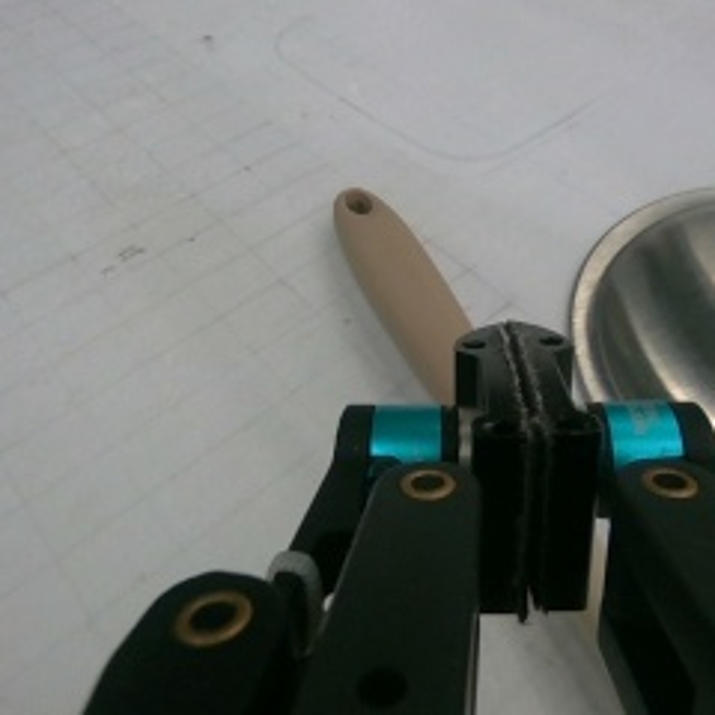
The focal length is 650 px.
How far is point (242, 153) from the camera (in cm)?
25.4
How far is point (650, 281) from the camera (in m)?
0.205
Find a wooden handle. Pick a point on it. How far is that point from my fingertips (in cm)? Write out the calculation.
Where the fingertips would meet: at (491, 406), depth ≈ 11.2 cm
Wooden handle: at (400, 275), depth ≈ 20.1 cm
Forward = object depth − fingertip depth = 20.1 − 11.2 = 8.9 cm
Right of the fingertips ≈ -2.1 cm
Down from the fingertips ≈ -3.4 cm
Straight-line distance = √(forward² + right² + down²) = √(8.9² + (-2.1)² + (-3.4)²) = 9.8 cm
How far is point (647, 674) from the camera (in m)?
0.067
